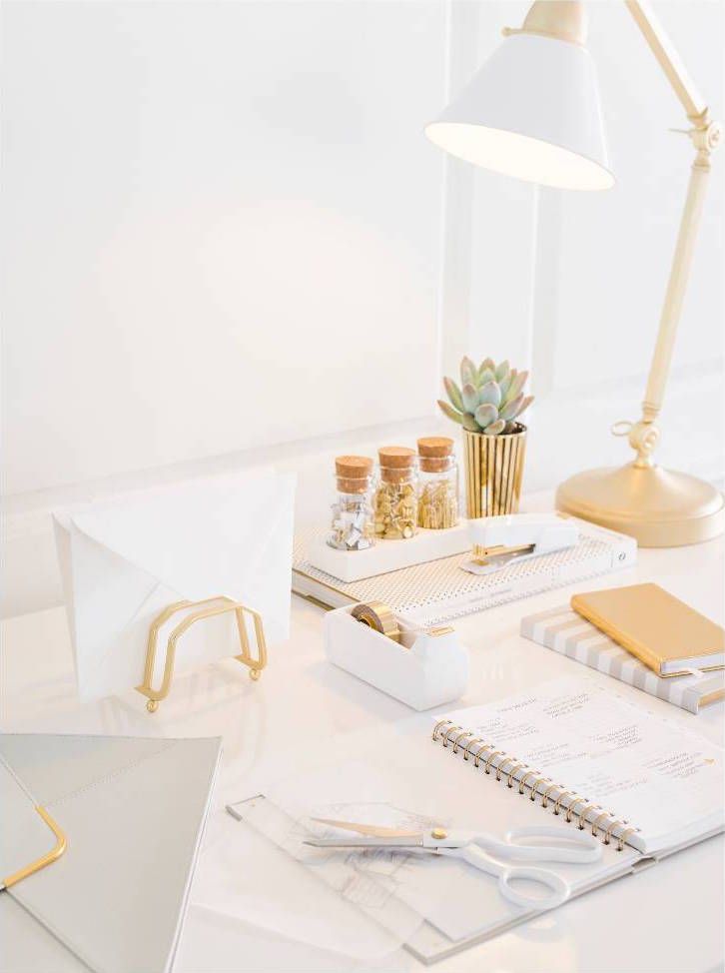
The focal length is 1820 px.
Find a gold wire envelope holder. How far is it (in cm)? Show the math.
Location: (186, 625)
Endpoints: (136, 686), (260, 614)
Size in pixels = sqrt((260 - 136)^2 + (686 - 614)^2) = 143 px
Actual size ≈ 10.6 cm
Depth = focal length * actual size / size in pixels = 1820 * 10.6 / 143 = 134.9 cm
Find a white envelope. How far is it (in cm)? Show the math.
Location: (174, 569)
Endpoints: (70, 625), (294, 503)
Size in pixels = sqrt((294 - 70)^2 + (625 - 503)^2) = 255 px
Actual size ≈ 18.6 cm
Depth = focal length * actual size / size in pixels = 1820 * 18.6 / 255 = 132.8 cm
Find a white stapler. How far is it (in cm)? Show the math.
Location: (516, 539)
Endpoints: (461, 564), (575, 525)
Size in pixels = sqrt((575 - 461)^2 + (564 - 525)^2) = 120 px
Actual size ≈ 10.3 cm
Depth = focal length * actual size / size in pixels = 1820 * 10.3 / 120 = 156.2 cm
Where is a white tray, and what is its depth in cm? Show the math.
Location: (389, 553)
Endpoints: (314, 565), (469, 539)
Size in pixels = sqrt((469 - 314)^2 + (565 - 539)^2) = 157 px
Actual size ≈ 13.3 cm
Depth = focal length * actual size / size in pixels = 1820 * 13.3 / 157 = 154.2 cm
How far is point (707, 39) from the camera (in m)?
1.978
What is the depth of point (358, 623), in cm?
137.2
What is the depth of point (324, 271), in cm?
166.2
